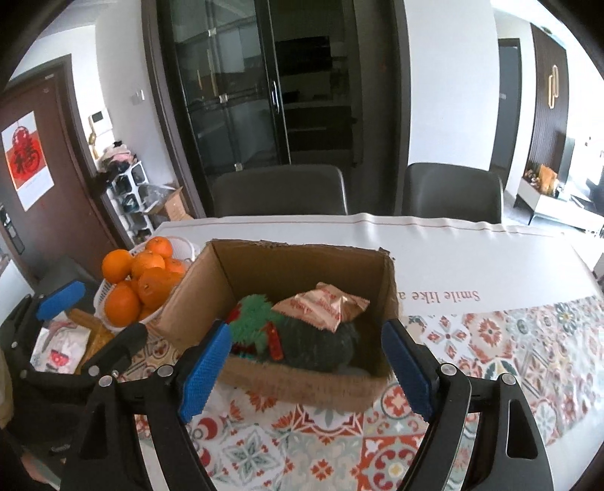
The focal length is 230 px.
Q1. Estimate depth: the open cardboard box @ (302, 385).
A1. 17.9 cm

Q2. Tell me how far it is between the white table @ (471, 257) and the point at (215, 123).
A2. 156.7 cm

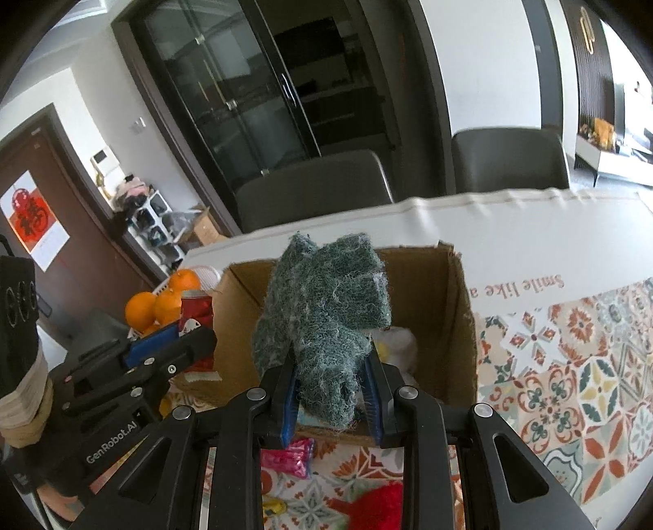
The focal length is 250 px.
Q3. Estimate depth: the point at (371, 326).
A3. 10.1 cm

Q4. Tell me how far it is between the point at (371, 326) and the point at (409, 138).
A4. 152.9 cm

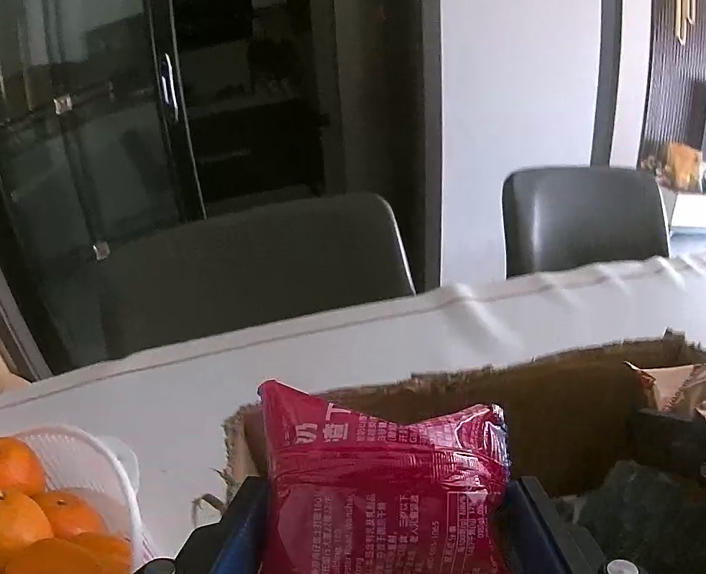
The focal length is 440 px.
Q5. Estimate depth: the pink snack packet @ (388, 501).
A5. 8.9 cm

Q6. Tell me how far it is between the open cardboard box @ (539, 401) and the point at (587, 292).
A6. 38.5 cm

